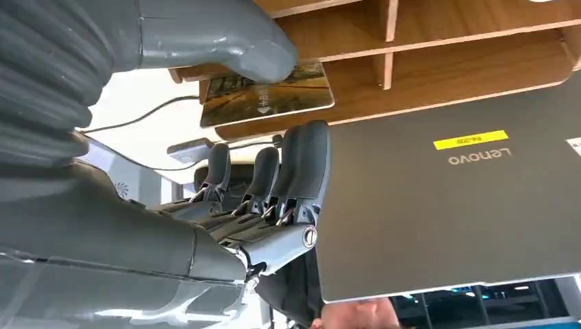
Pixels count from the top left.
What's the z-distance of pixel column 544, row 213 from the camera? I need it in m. Around 0.266 metres
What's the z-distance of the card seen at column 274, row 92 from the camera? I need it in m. Around 0.130 metres
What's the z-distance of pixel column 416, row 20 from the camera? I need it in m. Around 0.146 metres
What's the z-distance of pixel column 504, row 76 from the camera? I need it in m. Around 0.162 metres
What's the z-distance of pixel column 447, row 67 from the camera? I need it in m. Around 0.169 metres
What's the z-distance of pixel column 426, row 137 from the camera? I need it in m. Around 0.345 metres
